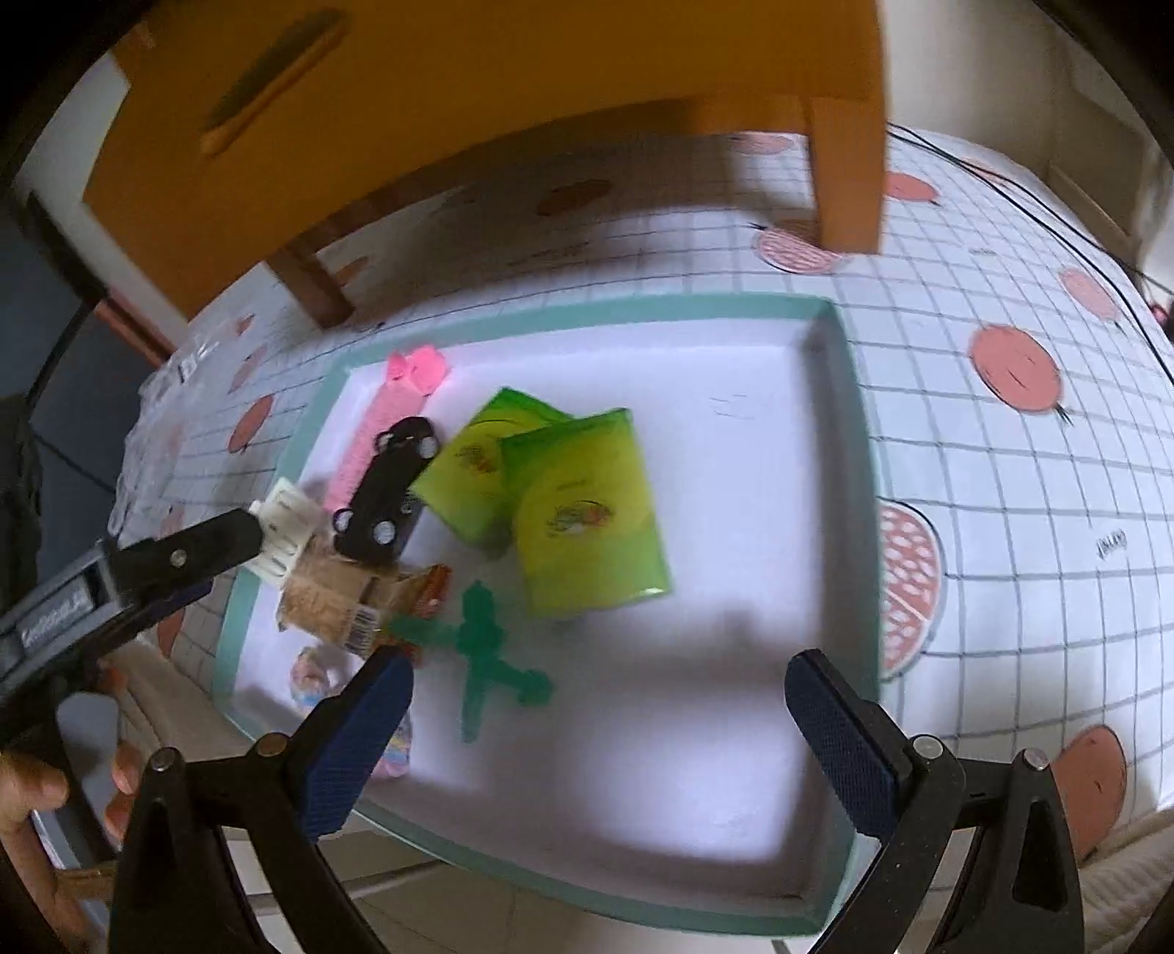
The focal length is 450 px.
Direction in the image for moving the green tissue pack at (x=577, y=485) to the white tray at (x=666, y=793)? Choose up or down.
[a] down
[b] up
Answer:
a
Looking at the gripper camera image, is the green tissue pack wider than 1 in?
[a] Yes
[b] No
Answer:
a
